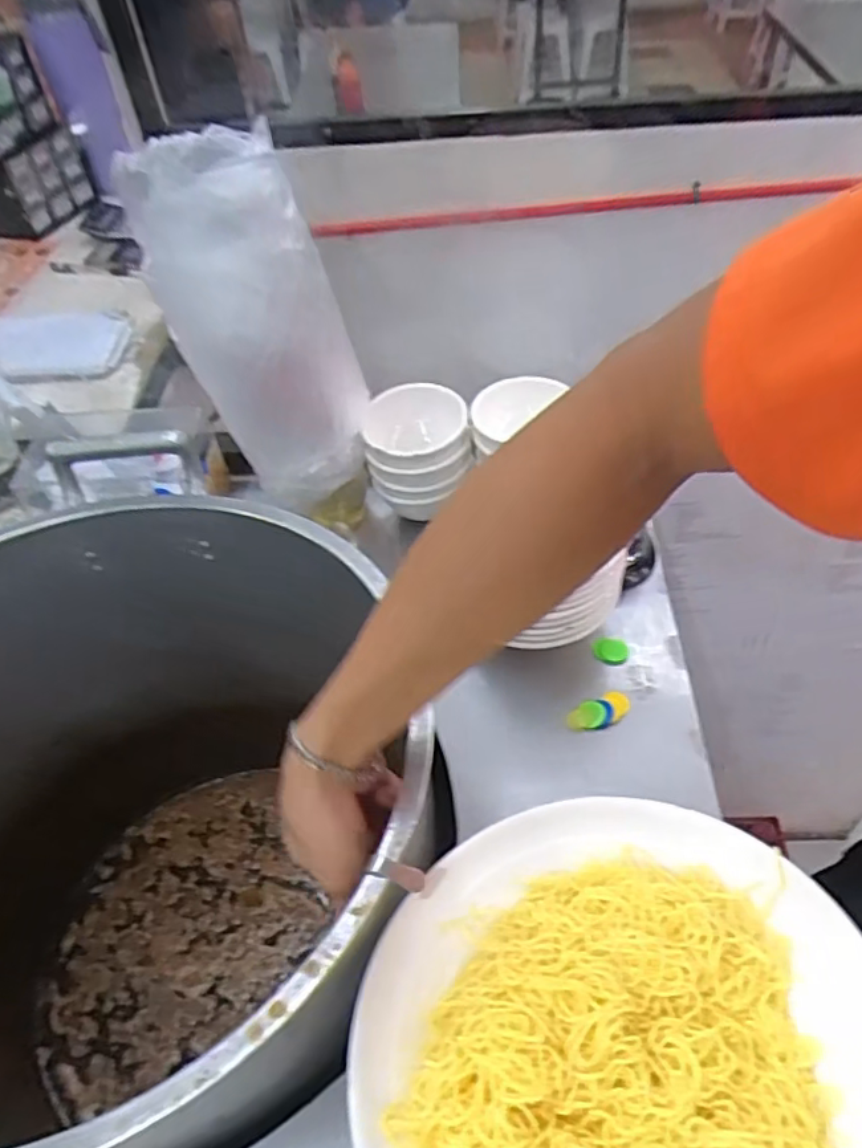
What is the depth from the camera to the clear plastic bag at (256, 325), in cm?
59.9
